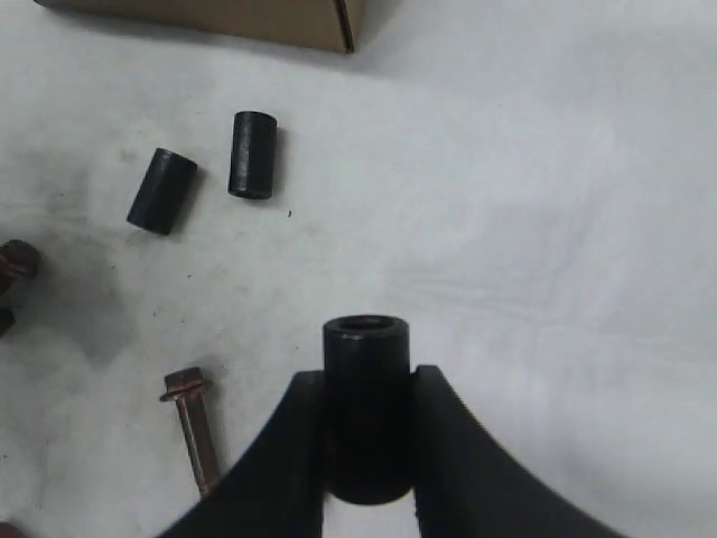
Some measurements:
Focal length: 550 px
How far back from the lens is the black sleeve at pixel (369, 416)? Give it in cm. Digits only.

10.6

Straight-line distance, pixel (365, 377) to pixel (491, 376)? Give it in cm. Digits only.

13.3

